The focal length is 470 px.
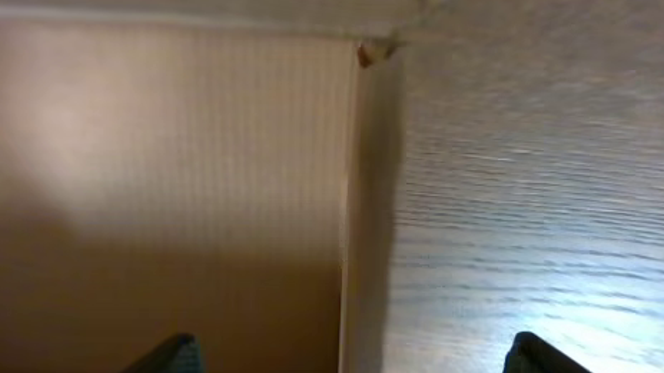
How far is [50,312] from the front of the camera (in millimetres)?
180

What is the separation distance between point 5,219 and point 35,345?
5.3 cm

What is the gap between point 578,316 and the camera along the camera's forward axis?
6.61 inches

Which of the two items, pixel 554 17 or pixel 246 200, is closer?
pixel 554 17

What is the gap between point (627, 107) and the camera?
142mm

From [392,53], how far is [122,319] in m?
0.138

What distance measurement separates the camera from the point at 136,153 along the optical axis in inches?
6.19

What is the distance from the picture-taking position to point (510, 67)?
0.140 m

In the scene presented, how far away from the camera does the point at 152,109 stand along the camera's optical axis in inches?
5.98

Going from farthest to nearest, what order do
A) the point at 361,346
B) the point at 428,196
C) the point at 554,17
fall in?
the point at 361,346 → the point at 428,196 → the point at 554,17

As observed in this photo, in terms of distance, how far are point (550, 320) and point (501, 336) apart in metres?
0.019

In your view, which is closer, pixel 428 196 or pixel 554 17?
pixel 554 17

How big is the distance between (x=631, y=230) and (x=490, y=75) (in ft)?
0.252

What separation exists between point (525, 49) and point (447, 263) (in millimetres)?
76

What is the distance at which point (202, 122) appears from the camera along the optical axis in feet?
0.500

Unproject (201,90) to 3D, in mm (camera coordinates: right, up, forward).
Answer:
(-41, 30, 149)

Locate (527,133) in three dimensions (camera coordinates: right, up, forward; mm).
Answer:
(63, 17, 147)

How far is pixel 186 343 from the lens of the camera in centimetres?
8.9

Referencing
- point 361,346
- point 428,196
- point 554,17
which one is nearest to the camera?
point 554,17

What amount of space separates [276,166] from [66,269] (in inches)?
3.46

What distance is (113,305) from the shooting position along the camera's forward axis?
178 millimetres

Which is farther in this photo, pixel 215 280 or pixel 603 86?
pixel 215 280

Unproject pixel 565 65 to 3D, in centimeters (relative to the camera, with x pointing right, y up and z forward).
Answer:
(7.2, 3.8, 13.9)
